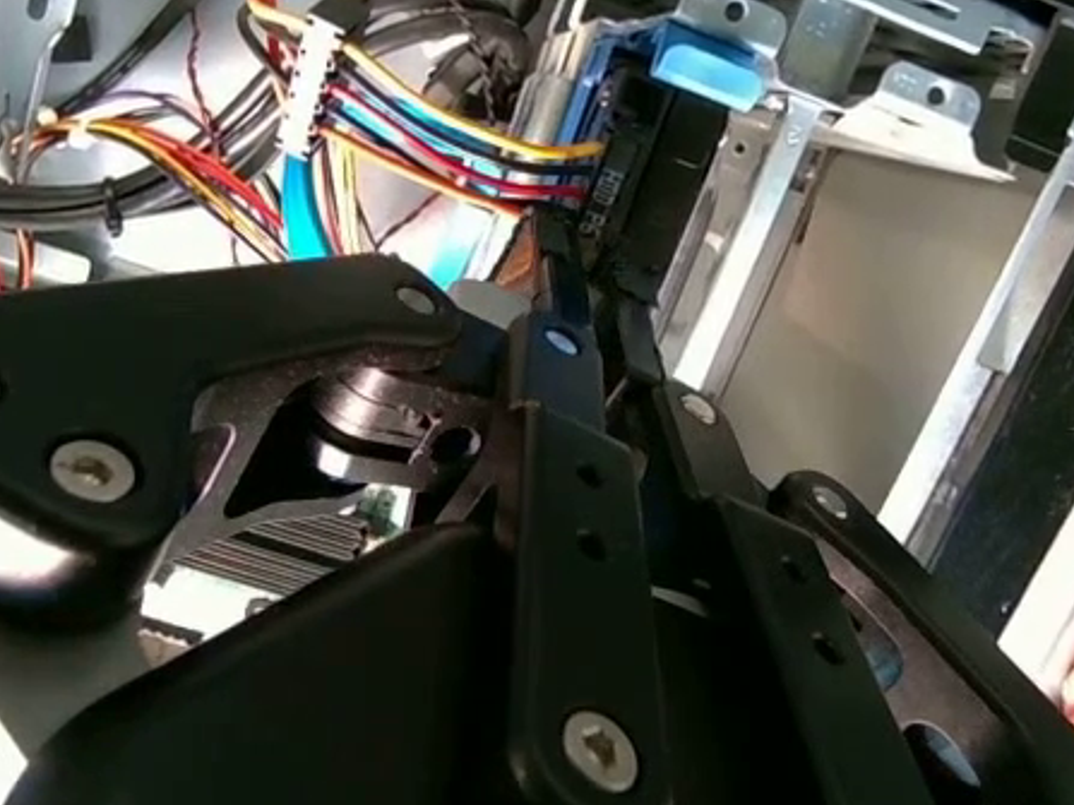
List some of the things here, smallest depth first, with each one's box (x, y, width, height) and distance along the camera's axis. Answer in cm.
- blue drive bracket: [651, 22, 118, 91]; 14.7 cm
- black cable: [360, 10, 171, 60]; 24.9 cm

